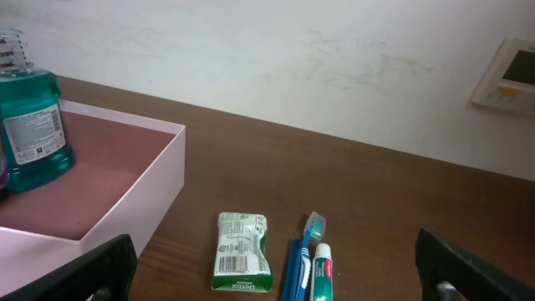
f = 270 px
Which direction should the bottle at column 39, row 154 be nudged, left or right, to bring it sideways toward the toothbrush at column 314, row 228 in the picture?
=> right
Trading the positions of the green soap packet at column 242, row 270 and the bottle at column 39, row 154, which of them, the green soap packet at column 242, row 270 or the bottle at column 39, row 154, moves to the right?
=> the bottle
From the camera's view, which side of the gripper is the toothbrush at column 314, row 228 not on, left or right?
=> left
